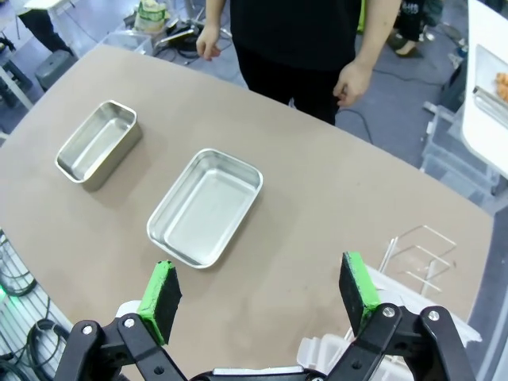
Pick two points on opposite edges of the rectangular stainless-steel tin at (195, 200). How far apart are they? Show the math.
Real size ≈ 13.0 cm
Opposite edges: (172, 186), (237, 226)
Apparent size = √((237 − 172)² + (226 − 186)²) = 76 px
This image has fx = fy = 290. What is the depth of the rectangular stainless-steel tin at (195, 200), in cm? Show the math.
Distance from the camera = focal length × real size ÷ apparent size = 290 × 13.0 ÷ 76 = 49.6 cm
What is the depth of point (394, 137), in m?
1.635
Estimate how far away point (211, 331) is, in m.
0.412
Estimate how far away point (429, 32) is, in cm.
215.5
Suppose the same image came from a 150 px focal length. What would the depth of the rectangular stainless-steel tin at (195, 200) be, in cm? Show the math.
Distance from the camera = focal length × real size ÷ apparent size = 150 × 13.0 ÷ 76 = 25.7 cm
